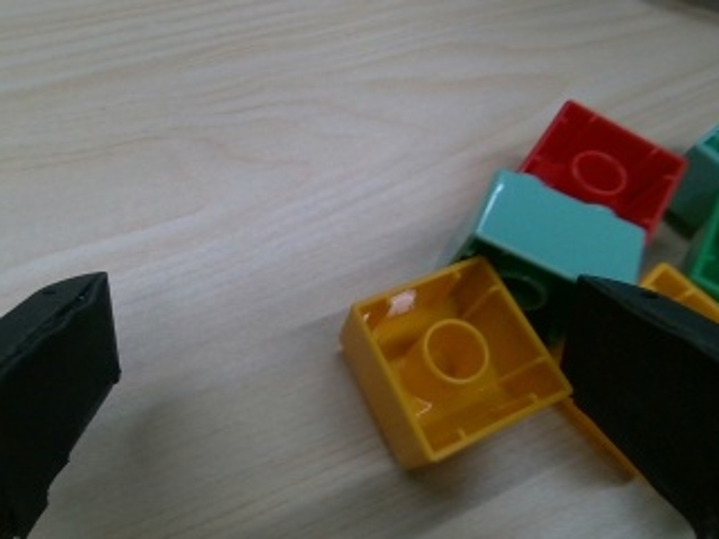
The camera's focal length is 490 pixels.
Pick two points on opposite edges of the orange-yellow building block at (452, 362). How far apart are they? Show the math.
Physical size ~ 3.1 cm
Edge pixels: (413, 283), (488, 434)
Apparent size = sqrt((488 - 413)**2 + (434 - 283)**2) = 169 px
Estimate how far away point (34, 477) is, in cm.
6.6
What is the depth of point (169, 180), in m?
0.135
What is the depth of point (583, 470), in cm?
10.6
